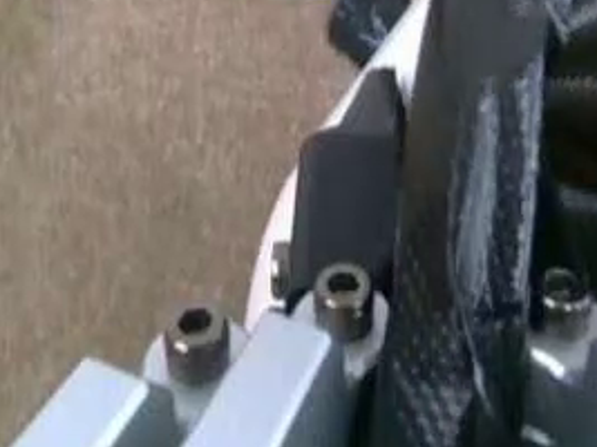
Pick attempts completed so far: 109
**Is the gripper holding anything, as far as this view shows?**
Nothing that can be seen

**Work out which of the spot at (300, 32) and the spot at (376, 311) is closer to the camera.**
Pretty sure it's the spot at (376, 311).

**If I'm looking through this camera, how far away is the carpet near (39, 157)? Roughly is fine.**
Roughly 441 millimetres.

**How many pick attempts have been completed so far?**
109 pick attempts

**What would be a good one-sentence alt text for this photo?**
A blurry close-up of black and silver gripper hardware with metal bolts, above a plain brown surface.

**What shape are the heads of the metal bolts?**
Round, like short cylinders

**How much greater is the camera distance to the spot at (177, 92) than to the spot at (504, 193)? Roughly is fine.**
About 394 millimetres further away.

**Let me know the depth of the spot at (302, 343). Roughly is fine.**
The camera is 85 millimetres from the spot at (302, 343).

